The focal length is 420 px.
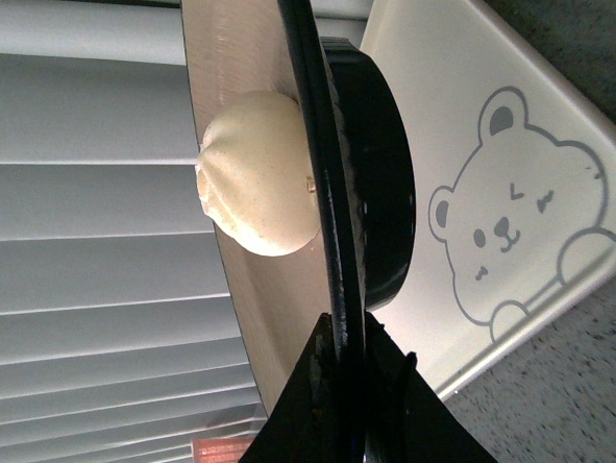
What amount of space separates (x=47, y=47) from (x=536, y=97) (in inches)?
12.70

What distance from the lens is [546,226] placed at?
0.563 feet

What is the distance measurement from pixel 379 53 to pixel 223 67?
0.493ft

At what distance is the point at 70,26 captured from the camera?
0.942 ft

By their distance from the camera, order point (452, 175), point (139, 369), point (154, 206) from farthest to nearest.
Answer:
1. point (139, 369)
2. point (154, 206)
3. point (452, 175)

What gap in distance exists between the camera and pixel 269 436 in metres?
0.062

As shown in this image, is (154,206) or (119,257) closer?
(154,206)

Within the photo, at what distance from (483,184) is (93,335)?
638 millimetres

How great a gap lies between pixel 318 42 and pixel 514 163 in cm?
15.2

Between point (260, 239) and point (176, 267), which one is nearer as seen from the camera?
point (260, 239)

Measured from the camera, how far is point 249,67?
18.9 centimetres

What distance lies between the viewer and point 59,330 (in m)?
0.623

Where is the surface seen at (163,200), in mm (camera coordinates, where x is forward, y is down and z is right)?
(462, -34, -162)

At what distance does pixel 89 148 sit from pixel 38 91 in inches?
2.32

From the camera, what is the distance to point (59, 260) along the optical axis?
53.0 cm

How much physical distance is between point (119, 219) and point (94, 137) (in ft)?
0.389

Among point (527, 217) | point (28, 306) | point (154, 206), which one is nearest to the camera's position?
point (527, 217)

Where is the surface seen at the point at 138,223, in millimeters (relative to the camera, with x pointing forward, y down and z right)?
(463, -9, -191)

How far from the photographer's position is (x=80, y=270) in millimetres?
540

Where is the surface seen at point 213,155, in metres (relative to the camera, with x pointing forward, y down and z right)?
(0.146, -0.027, -0.034)

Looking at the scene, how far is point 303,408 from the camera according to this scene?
67 millimetres

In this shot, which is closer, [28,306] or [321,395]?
[321,395]

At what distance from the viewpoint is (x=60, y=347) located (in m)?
0.640
